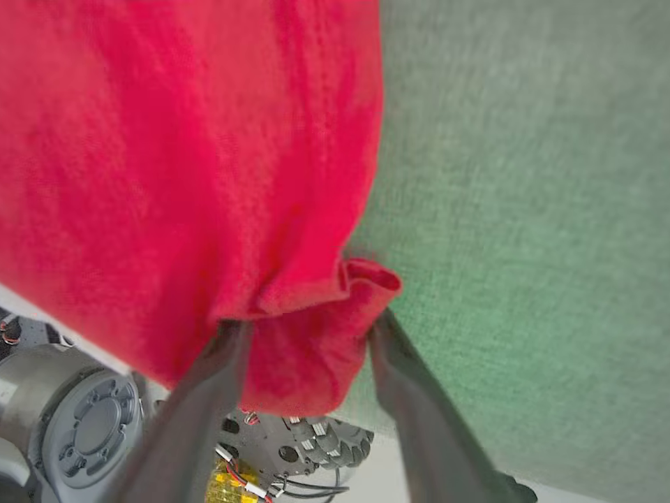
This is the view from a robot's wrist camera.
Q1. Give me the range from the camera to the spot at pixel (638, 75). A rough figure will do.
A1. Around 3 inches.

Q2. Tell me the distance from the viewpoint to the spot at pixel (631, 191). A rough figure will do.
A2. Around 3 inches.

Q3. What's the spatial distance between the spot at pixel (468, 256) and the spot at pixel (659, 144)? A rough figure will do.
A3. Around 2 inches.

